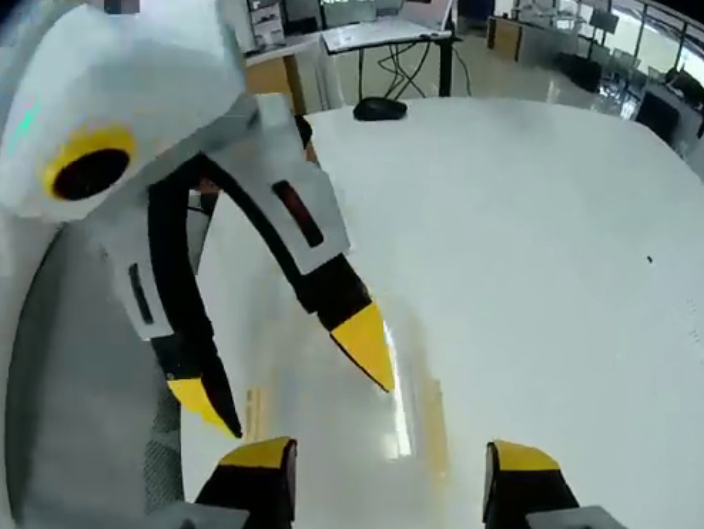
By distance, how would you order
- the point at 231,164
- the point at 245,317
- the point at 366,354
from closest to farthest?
the point at 231,164
the point at 366,354
the point at 245,317

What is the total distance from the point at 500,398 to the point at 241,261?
1.009 ft

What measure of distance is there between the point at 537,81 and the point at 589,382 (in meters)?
4.254

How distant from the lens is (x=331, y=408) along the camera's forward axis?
8.81 inches

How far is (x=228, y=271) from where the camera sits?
1.098ft

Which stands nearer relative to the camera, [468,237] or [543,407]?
[543,407]

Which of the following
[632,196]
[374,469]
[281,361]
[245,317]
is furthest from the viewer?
[632,196]

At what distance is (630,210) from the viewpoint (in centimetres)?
31.3

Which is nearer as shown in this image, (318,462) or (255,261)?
(318,462)

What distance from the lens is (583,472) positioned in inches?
5.73

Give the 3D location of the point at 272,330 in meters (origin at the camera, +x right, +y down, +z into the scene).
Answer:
(-0.077, 0.061, 0.277)

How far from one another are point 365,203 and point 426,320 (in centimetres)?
17.3

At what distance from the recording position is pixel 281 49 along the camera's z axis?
127.6cm

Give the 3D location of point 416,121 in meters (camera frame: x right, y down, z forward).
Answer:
(0.111, -0.264, 0.497)

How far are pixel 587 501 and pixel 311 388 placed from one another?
26.6 cm

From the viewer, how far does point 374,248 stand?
1.049ft

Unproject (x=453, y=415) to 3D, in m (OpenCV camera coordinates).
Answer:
(0.079, 0.118, 0.205)

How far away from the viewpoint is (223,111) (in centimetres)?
7.1

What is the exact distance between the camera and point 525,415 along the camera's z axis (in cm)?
19.1

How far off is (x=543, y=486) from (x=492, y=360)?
0.612ft

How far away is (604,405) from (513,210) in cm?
25.1

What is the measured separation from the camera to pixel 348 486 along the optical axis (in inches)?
7.17

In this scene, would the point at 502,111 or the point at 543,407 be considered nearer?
the point at 543,407
